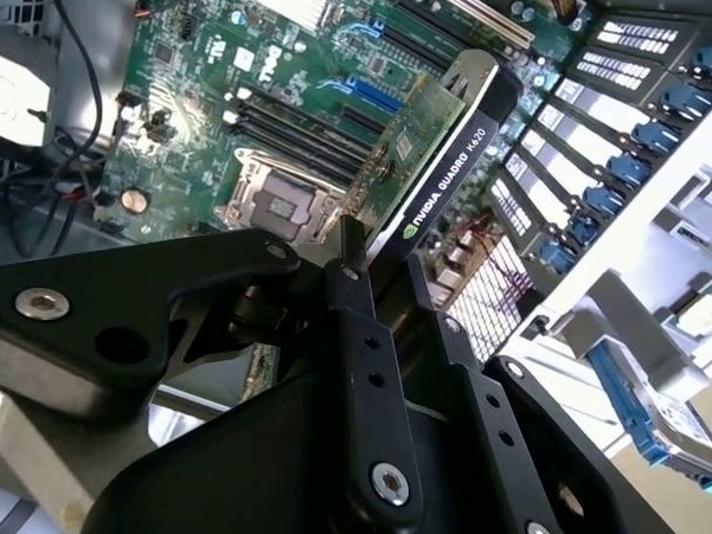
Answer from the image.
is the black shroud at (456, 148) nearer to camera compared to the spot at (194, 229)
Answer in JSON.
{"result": true}
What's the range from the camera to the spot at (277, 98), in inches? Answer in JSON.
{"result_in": 13.8}
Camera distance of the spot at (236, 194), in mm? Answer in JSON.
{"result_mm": 387}
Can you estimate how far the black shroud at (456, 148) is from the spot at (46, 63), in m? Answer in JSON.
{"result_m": 0.284}
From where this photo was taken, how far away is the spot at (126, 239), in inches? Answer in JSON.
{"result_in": 16.2}
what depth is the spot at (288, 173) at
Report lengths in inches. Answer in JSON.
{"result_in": 14.9}
